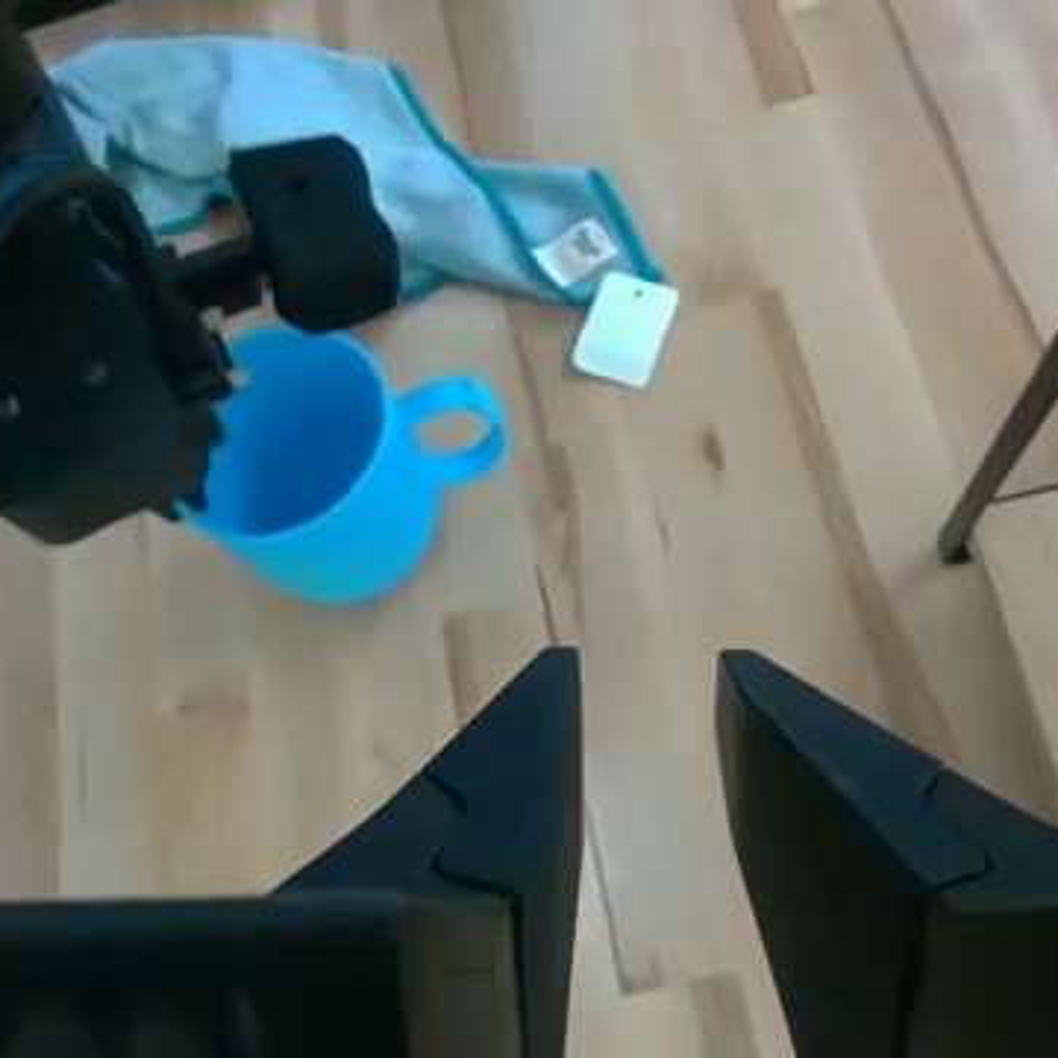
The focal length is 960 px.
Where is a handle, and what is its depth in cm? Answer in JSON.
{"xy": [456, 465], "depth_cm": 39.2}
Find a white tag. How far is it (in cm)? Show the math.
Pixel: (633, 310)
Edges: (589, 316), (661, 342)
Span in pixels = √((661 − 589)² + (342 − 316)²) = 77 px
True span ≈ 3.5 cm
Distance from the camera = focal length × true span ÷ span in pixels = 960 × 3.5 ÷ 77 = 43.6 cm
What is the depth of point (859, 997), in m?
0.070
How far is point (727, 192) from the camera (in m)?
0.444
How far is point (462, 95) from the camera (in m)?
0.488
